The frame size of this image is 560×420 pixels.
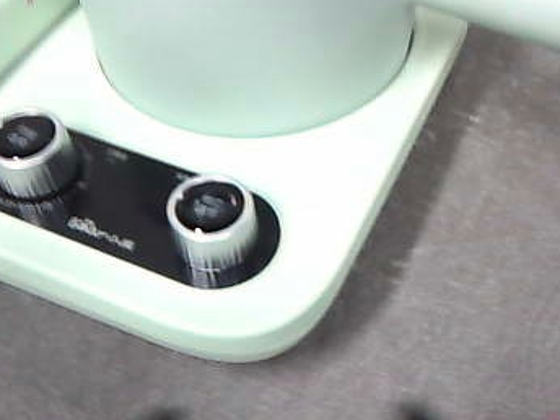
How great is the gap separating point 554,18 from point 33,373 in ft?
0.841

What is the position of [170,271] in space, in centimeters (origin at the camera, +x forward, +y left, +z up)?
(28.1, 4.2, -2.4)

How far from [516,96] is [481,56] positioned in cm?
3.7

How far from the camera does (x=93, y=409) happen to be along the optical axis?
306 mm

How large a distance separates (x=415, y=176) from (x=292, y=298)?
0.447 ft

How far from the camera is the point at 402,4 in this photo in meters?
0.306

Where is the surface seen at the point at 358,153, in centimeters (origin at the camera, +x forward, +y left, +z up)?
(31.8, -3.4, 2.4)

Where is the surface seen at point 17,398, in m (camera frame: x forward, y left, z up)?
(0.311, 0.112, -0.080)

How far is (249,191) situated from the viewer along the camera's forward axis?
0.306 m

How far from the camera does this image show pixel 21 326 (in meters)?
0.333

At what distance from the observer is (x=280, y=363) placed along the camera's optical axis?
1.042ft

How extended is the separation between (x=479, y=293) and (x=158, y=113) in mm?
168

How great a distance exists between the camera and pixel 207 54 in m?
0.292

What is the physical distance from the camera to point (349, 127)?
0.328 meters

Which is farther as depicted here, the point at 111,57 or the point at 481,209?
the point at 481,209

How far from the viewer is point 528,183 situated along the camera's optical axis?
37.6 cm

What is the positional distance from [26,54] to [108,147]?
0.078 m

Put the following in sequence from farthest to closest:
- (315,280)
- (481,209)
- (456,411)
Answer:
(481,209) → (456,411) → (315,280)

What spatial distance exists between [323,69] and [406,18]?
0.047 metres

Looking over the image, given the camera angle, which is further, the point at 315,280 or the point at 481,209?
the point at 481,209

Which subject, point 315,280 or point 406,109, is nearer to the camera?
point 315,280

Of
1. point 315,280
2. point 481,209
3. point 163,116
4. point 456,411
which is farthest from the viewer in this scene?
point 481,209

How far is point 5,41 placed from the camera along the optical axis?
0.348 m
